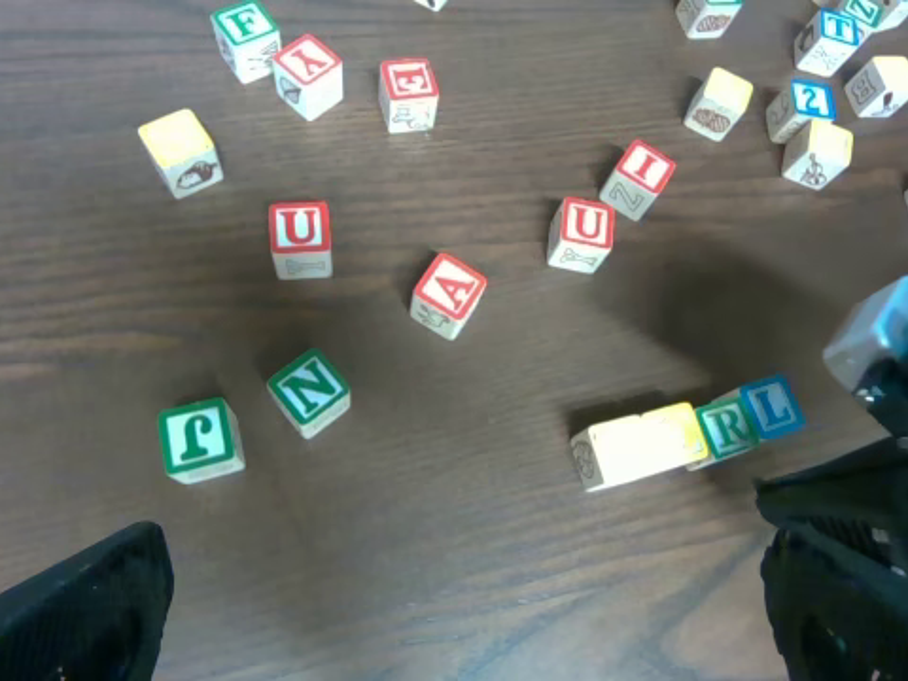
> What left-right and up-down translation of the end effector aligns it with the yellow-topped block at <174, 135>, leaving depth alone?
0.152 metres left, 0.028 metres up
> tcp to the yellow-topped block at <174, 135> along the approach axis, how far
0.268 metres
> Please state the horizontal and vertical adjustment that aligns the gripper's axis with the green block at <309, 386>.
0.071 metres left, 0.074 metres down
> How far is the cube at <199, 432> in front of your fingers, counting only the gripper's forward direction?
0.156 metres
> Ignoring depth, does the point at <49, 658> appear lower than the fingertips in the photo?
yes
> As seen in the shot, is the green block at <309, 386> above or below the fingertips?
above
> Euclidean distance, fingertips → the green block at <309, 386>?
0.207 metres
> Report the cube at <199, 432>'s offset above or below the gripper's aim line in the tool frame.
0.084 metres down
